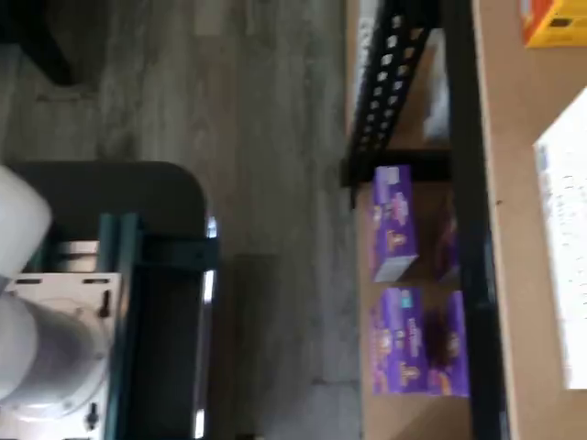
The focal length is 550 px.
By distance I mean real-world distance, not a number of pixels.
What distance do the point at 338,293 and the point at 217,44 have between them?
1.994 ft

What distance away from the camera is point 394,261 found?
80.7cm

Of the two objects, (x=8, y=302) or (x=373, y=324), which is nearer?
(x=8, y=302)

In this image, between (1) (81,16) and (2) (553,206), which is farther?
(1) (81,16)

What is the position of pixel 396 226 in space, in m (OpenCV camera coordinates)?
(0.136, -0.004, 0.789)

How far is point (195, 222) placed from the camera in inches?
28.89

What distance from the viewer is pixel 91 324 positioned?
2.008 feet

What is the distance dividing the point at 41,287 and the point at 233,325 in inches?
17.63

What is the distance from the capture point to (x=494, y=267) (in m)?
0.325

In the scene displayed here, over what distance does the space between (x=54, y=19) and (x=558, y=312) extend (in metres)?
1.259

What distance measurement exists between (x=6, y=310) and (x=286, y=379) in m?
0.642

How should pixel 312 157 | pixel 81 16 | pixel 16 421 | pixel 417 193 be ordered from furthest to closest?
pixel 81 16
pixel 312 157
pixel 417 193
pixel 16 421

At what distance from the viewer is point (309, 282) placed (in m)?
1.056

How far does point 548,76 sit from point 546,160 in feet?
0.217

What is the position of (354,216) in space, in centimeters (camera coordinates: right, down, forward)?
(10.6, -2.6, 109.5)

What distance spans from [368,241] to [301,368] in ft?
0.855

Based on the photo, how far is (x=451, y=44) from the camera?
0.408 m

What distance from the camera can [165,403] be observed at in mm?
670

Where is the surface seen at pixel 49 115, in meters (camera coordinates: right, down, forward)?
(-0.525, -0.237, 1.158)

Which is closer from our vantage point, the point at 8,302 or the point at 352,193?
the point at 8,302

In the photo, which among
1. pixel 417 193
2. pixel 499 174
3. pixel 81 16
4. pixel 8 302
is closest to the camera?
pixel 499 174

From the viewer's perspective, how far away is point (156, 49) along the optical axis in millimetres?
1209

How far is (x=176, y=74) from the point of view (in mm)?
1191
